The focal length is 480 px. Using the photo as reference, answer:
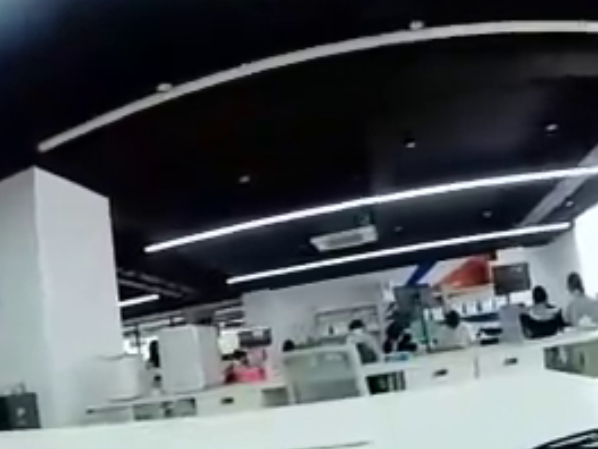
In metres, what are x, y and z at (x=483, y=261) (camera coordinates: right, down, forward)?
(2.548, 0.381, 6.248)

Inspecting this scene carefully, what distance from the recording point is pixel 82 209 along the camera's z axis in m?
3.715

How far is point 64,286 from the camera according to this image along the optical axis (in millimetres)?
3204

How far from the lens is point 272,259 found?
19.121ft

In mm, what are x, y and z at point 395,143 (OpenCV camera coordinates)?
(931, -789, 4497)

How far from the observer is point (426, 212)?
5943mm

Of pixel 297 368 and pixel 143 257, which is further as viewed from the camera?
pixel 143 257

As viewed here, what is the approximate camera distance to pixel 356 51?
3197 millimetres

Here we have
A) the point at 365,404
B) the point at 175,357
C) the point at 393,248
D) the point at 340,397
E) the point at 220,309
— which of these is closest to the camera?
the point at 365,404

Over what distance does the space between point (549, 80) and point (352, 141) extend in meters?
1.941

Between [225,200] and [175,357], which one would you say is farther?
[225,200]

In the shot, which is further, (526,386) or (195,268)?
(195,268)

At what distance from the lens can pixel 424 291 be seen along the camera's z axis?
6107 mm

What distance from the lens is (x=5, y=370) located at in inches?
111.26

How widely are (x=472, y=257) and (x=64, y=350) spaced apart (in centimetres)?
522.9

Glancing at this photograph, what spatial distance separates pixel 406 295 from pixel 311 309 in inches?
52.72

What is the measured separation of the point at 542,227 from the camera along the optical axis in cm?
622.1

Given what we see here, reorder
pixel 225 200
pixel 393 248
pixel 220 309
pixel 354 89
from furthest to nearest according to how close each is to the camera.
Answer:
1. pixel 393 248
2. pixel 220 309
3. pixel 225 200
4. pixel 354 89

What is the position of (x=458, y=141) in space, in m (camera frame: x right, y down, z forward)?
(1.599, -0.876, 4.562)

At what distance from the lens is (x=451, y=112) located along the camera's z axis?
4.069 m

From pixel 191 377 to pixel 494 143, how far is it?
3.811m

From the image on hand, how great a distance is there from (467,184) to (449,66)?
7.052 ft

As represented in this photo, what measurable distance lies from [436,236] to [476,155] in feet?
5.685
